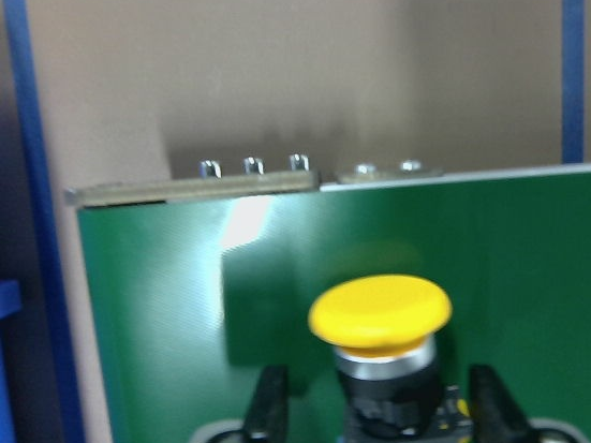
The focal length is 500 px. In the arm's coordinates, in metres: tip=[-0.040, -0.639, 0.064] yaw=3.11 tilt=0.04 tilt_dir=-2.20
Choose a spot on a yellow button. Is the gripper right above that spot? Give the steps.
Yellow button: at (378, 315)
Spot straight below the gripper: (384, 389)
Gap right in the image ≈ -0.004 m
Gap up in the image ≈ 0.032 m
Image right, in the arm's axes = (cos(yaw), sin(yaw)) = (cos(3.11), sin(3.11)) = (-1.000, 0.032)
Image up, in the arm's axes = (-sin(yaw), cos(yaw)) = (-0.032, -1.000)
Move = gap right × image right + gap up × image up = -0.004 × (-1.000, 0.032) + 0.032 × (-0.032, -1.000) = (0.003, -0.032) m
Goal = tip + move = (-0.040, -0.639) + (0.003, -0.032) = (-0.037, -0.671) m
Distance to move = √(0.003² + (-0.032)²) = 0.032 m
Lined up (within 0.02 m)? 0.032 ≥ 0.02, so no
